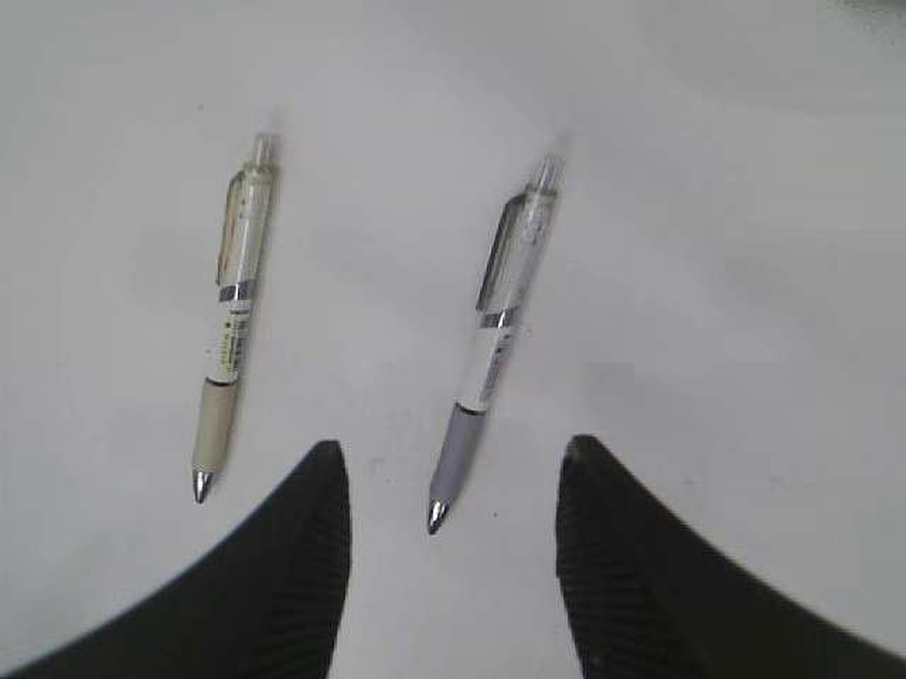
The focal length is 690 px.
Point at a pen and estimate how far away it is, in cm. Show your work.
Position in the image: (520, 229)
Edges: (430, 533), (543, 158)
Size in pixels = √((543 − 430)² + (533 − 158)²) = 392 px
True size ≈ 14.7 cm
Depth = focal length × true size ÷ size in pixels = 690 × 14.7 ÷ 392 = 25.9 cm
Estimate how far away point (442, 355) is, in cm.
25.8
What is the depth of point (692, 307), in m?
0.239
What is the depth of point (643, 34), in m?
0.226
